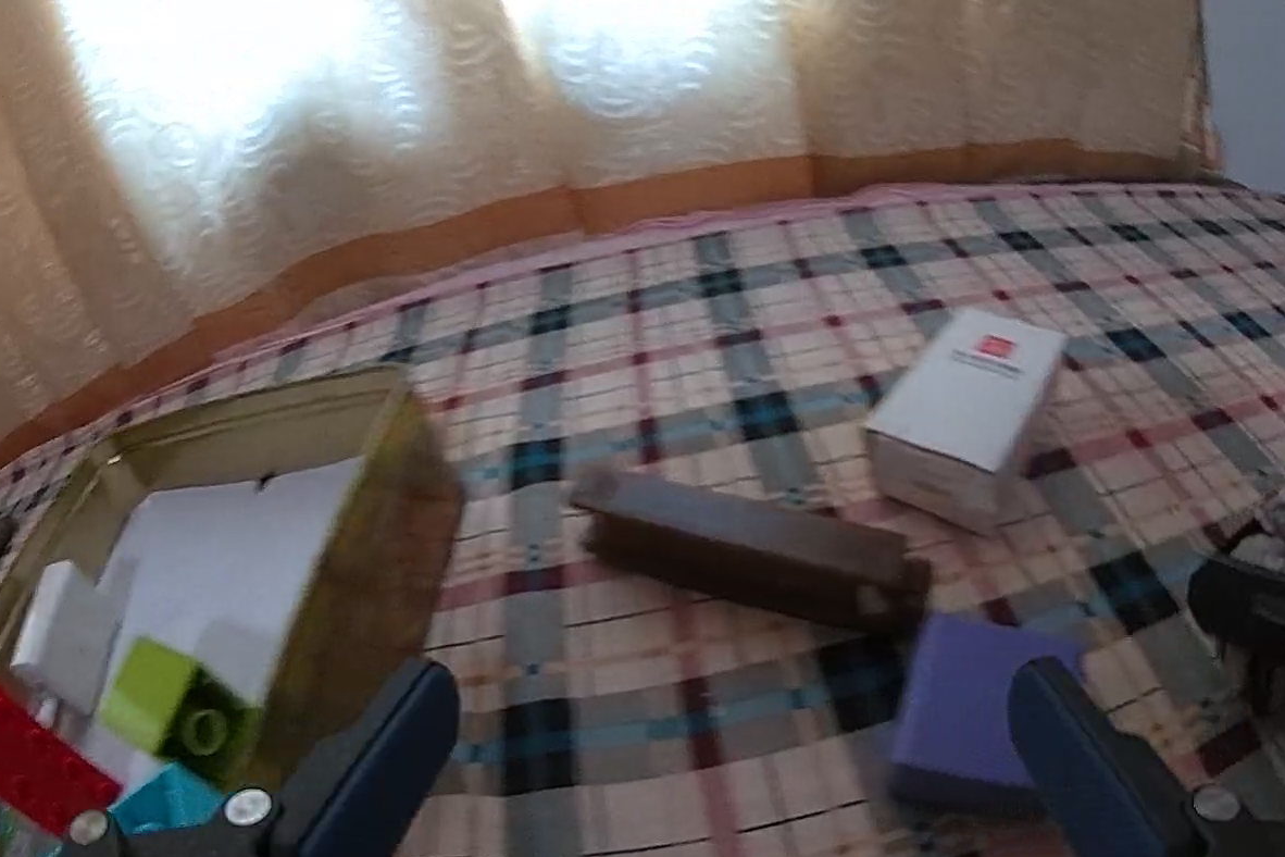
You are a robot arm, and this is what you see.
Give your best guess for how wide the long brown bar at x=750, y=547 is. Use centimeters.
About 2.9 cm
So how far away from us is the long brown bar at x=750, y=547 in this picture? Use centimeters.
About 16.0 cm
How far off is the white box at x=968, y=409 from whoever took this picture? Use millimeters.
About 184 mm
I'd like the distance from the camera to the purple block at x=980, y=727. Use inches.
About 4.8 in
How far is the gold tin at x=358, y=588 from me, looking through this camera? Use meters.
About 0.145 m
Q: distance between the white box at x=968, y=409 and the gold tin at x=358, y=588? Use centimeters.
About 17.2 cm
